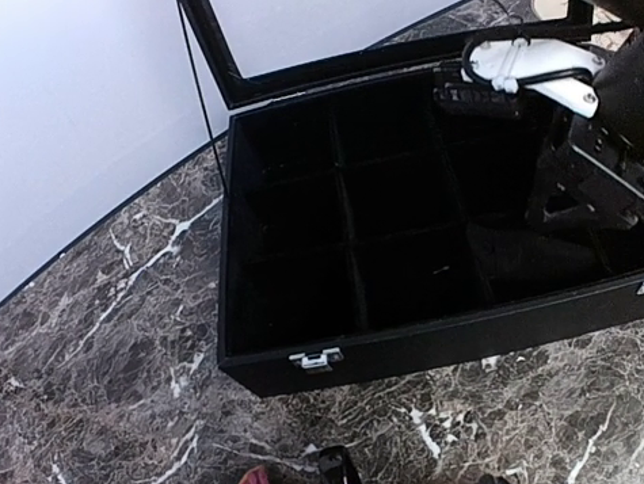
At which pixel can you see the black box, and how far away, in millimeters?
(463,332), 267 millimeters

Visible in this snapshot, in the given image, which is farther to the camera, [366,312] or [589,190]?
[366,312]

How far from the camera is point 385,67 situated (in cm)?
39.1

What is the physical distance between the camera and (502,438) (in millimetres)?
279

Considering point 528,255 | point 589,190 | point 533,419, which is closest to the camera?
point 589,190

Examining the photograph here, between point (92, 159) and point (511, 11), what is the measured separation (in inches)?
21.84

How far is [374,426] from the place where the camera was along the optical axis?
308mm

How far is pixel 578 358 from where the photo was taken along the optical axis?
0.293 meters

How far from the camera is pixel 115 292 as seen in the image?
439 mm

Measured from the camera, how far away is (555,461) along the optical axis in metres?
0.259

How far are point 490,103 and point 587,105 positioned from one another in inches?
2.16

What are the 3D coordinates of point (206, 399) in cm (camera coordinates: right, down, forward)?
(-9.3, 12.5, 35.2)

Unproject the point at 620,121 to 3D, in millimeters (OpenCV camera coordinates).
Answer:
(140, -59, 184)

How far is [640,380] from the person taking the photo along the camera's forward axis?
0.269 metres

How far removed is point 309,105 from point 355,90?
4.4 cm

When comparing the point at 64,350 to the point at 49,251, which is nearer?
the point at 64,350

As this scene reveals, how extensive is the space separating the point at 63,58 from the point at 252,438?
37.7 centimetres

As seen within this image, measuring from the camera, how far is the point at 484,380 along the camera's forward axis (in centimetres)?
30.5
